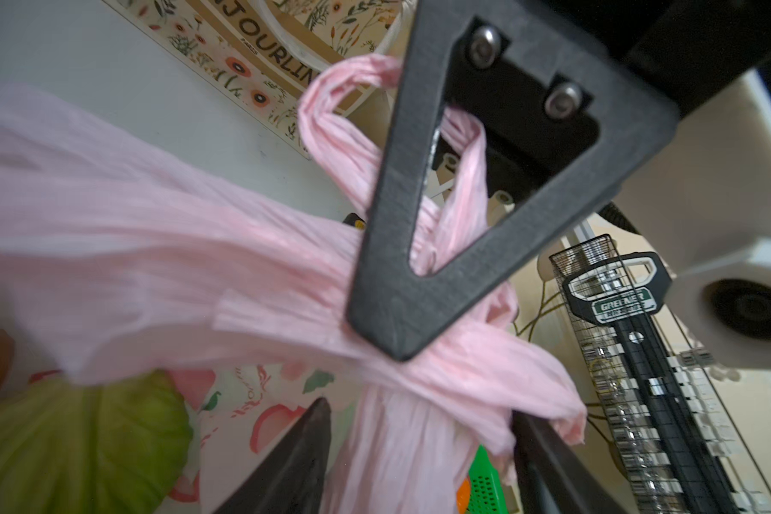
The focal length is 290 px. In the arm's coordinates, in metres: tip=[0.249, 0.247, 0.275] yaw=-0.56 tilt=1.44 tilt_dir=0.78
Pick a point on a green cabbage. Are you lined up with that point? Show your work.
Green cabbage: at (92, 445)
Going straight down, the gripper lands at: (418, 414)
Gap right in the image ~ -0.023 m
Gap up in the image ~ 0.014 m (as if seen from straight overhead; perspective puts the point's pixel below the landing spot)
Image right, in the arm's axes = (cos(yaw), sin(yaw)) = (cos(-0.56), sin(-0.56)) = (0.847, -0.531)
Image up, in the arm's axes = (-sin(yaw), cos(yaw)) = (0.531, 0.847)
Move = gap right * image right + gap up * image up = -0.023 * (0.847, -0.531) + 0.014 * (0.531, 0.847) = (-0.012, 0.024) m
Target = tip + move = (0.249, 0.247) + (-0.012, 0.024) = (0.237, 0.271) m
Distance to move = sqrt((-0.012)**2 + 0.024**2) = 0.027 m
Lined up (within 0.02 m)? 0.027 >= 0.02, so no
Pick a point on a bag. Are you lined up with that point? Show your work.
Bag: at (138, 215)
Going straight down, the gripper lands at: (418, 414)
Gap right in the image ~ -0.086 m
Gap up in the image ~ 0.009 m
Image right, in the arm's axes = (cos(yaw), sin(yaw)) = (cos(-0.56), sin(-0.56)) = (0.847, -0.531)
Image up, in the arm's axes = (-sin(yaw), cos(yaw)) = (0.531, 0.847)
Move = gap right * image right + gap up * image up = -0.086 * (0.847, -0.531) + 0.009 * (0.531, 0.847) = (-0.068, 0.053) m
Target = tip + move = (0.249, 0.247) + (-0.068, 0.053) = (0.181, 0.300) m
Distance to move = sqrt((-0.068)**2 + 0.053**2) = 0.086 m
Lined up (within 0.02 m)? 0.086 >= 0.02, so no
